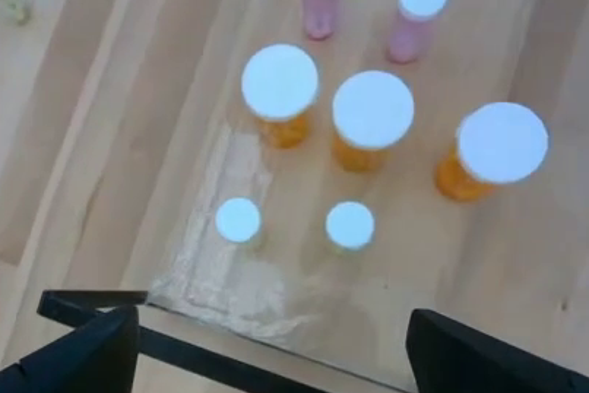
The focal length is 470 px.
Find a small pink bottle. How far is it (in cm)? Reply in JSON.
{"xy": [409, 37], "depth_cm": 30.5}
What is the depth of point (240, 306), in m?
0.334
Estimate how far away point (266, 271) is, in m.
0.334
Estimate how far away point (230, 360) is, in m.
0.201
